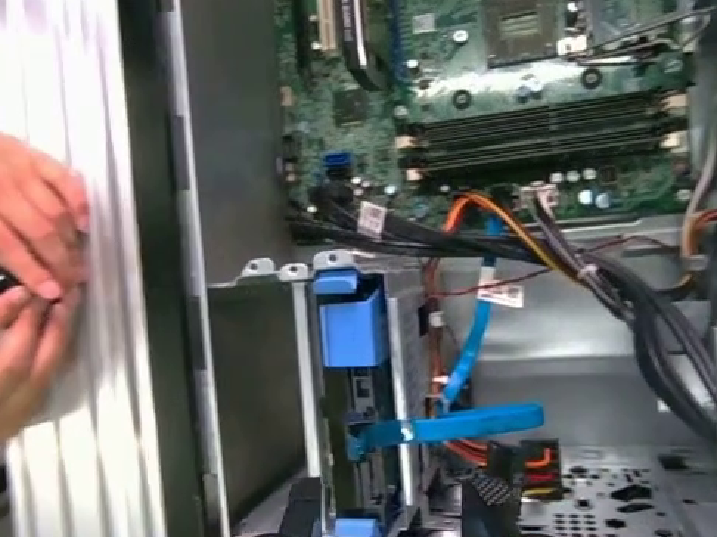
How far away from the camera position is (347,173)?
1.236 ft

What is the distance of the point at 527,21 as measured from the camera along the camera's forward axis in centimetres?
34.8

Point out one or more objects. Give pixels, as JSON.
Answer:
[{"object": "blue flat wire", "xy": [463, 428]}, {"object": "disk", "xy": [363, 413]}]

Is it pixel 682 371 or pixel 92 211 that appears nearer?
pixel 682 371

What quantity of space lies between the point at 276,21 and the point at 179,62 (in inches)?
6.68

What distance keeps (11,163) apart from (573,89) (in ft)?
1.324

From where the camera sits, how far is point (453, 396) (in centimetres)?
30.7

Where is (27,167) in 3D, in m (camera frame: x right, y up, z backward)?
(-0.254, 0.077, -0.445)

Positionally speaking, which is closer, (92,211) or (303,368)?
(303,368)

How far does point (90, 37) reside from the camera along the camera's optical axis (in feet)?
1.519

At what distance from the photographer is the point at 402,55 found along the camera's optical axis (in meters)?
0.368

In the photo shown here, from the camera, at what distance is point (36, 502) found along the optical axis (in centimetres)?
49.1

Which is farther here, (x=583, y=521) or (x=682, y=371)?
(x=583, y=521)

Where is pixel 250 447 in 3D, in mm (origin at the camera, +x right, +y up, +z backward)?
(-57, -94, -304)

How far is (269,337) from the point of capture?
0.355 m

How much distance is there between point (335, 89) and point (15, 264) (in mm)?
259

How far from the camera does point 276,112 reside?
0.380 m

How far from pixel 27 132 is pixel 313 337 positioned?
1.233ft
